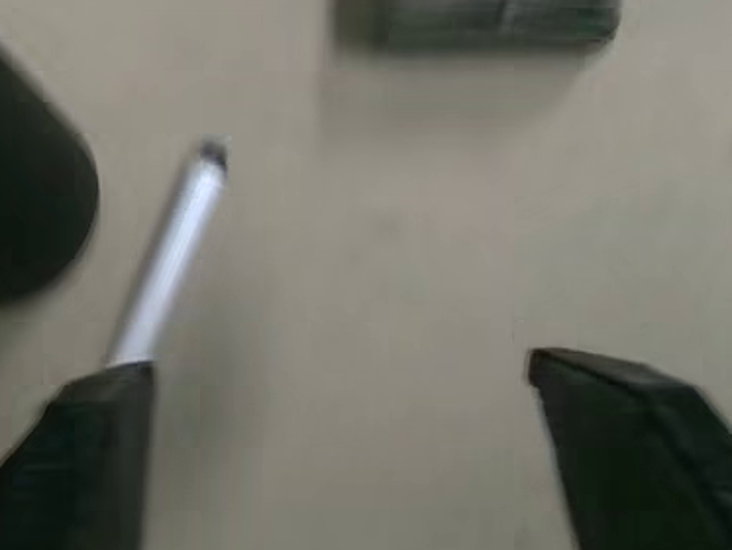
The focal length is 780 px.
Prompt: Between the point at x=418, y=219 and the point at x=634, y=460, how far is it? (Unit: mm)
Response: 118 mm

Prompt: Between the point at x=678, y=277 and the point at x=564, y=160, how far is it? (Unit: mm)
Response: 39 mm

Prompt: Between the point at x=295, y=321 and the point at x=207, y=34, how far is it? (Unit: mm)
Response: 76 mm

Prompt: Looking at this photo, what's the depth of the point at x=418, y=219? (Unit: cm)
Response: 19.3 cm

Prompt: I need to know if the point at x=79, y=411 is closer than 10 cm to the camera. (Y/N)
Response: Y

